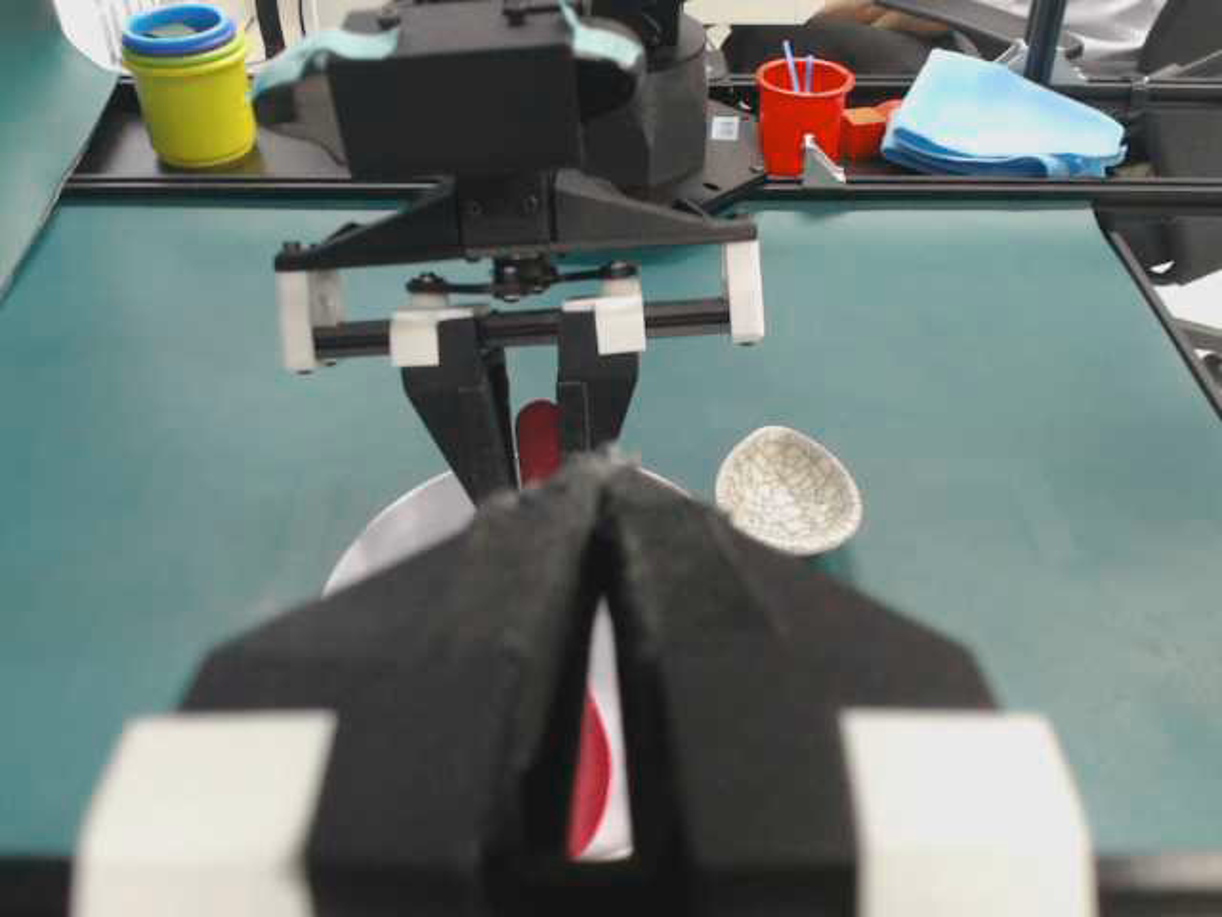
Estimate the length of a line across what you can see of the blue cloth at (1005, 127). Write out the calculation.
Real size ≈ 15.8 cm
Edges: (902, 104), (1125, 155)
Apparent size = √((1125 − 902)² + (155 − 104)²) = 229 px
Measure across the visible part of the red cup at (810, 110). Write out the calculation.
Real size ≈ 5.9 cm
Edges: (758, 110), (844, 110)
Apparent size = 844 − 758 = 86 px
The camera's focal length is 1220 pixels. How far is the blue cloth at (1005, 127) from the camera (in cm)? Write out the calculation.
Depth = focal length × real size ÷ apparent size = 1220 × 15.8 ÷ 229 = 84.2 cm
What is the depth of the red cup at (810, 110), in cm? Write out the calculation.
Depth = focal length × real size ÷ apparent size = 1220 × 5.9 ÷ 86 = 83.7 cm
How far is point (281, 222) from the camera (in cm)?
78.8
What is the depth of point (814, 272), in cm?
74.4
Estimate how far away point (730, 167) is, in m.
0.821
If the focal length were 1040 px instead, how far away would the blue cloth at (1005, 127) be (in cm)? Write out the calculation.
Depth = focal length × real size ÷ apparent size = 1040 × 15.8 ÷ 229 = 71.8 cm
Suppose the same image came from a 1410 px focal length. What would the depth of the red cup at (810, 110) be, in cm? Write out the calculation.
Depth = focal length × real size ÷ apparent size = 1410 × 5.9 ÷ 86 = 96.7 cm
